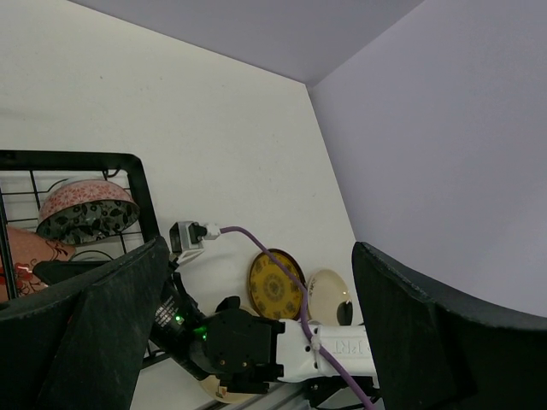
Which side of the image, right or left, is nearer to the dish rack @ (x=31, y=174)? left
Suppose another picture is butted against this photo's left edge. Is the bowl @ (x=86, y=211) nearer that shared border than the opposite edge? yes
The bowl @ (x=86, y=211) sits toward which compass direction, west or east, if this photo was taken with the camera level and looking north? west
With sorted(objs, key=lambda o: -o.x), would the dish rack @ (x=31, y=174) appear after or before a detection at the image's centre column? after
